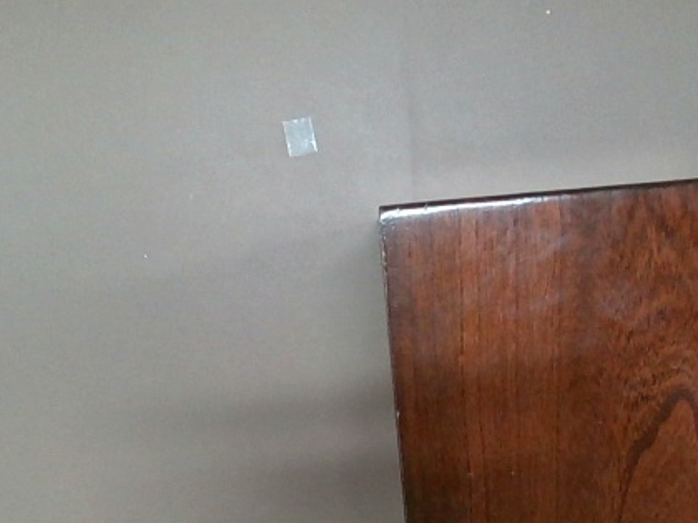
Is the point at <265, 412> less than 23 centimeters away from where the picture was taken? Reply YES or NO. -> NO
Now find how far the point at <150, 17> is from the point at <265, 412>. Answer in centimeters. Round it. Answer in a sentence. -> distance from the point at <265, 412> to the point at <150, 17> is roughly 35 centimeters
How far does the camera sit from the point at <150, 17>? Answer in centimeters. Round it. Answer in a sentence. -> In camera coordinates, the point at <150, 17> has a depth of 56 centimeters.
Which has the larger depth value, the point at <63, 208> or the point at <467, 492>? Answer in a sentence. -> In terms of distance to the camera, between the point at <63, 208> and the point at <467, 492> the larger belongs to the point at <63, 208>.
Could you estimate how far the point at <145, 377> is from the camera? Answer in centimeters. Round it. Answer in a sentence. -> Along the camera's viewing axis, the point at <145, 377> is 56 centimeters out.
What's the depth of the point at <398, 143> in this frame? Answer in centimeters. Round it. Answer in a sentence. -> From the viewpoint of this photo, the point at <398, 143> is 55 centimeters away.
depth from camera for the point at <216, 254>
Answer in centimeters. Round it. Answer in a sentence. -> By my estimate, the point at <216, 254> is 56 centimeters from the camera.
